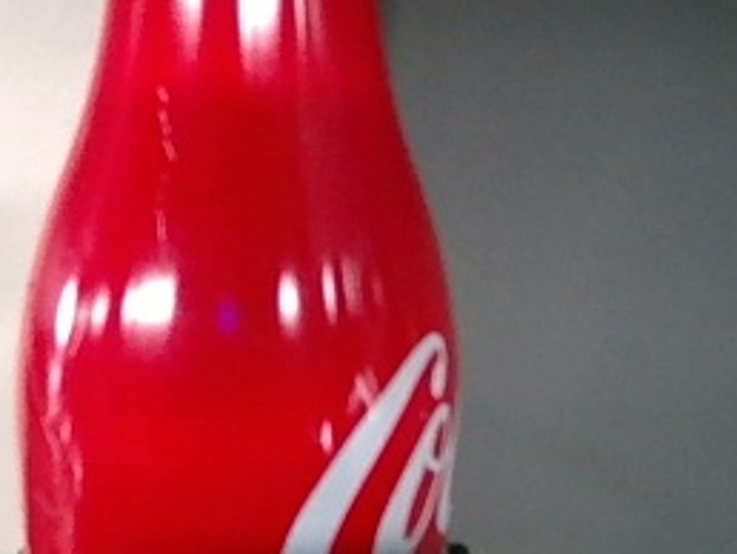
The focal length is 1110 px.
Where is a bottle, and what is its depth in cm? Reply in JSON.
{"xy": [238, 349], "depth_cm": 10.1}
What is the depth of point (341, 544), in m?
0.11
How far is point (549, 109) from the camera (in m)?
0.32
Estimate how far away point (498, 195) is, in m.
0.32
